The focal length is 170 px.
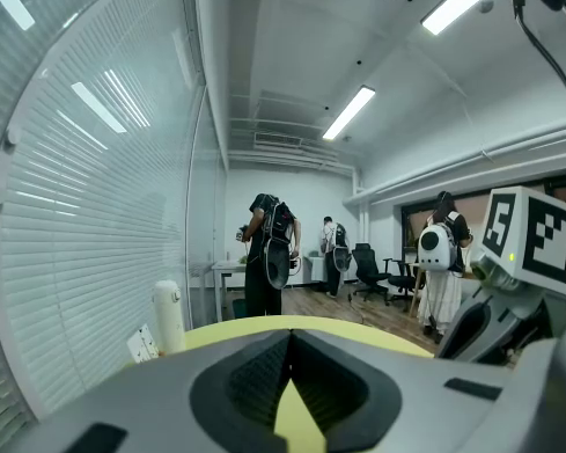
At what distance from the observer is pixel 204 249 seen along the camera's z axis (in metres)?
1.58

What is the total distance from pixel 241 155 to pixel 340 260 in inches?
103.10

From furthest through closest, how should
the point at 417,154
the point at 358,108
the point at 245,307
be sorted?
1. the point at 417,154
2. the point at 358,108
3. the point at 245,307

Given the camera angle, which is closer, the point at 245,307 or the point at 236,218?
the point at 245,307

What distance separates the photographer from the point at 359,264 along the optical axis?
299.5 centimetres

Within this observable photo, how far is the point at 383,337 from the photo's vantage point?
1.395ft

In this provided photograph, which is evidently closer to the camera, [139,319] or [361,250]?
[139,319]

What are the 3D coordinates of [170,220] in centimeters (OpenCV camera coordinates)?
(-61.6, -4.2, 86.6)

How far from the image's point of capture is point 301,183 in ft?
11.62

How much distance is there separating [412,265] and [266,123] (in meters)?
3.31

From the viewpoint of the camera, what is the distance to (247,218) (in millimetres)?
3196

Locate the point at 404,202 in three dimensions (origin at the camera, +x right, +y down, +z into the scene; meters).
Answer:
(2.159, -0.475, 2.729)

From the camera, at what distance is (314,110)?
8.811ft

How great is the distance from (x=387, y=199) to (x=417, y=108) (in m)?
1.70

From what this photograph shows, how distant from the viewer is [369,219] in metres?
3.48

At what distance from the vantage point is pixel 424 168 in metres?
2.06

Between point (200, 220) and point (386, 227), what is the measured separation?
3.16m

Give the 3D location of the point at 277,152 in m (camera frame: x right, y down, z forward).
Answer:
(-0.111, -1.403, 3.188)

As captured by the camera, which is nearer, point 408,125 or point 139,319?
point 139,319

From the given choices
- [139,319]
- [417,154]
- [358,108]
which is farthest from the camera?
[417,154]

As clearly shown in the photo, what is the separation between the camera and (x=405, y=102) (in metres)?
2.10

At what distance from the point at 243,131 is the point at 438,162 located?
3158mm

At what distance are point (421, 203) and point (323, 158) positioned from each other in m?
2.06
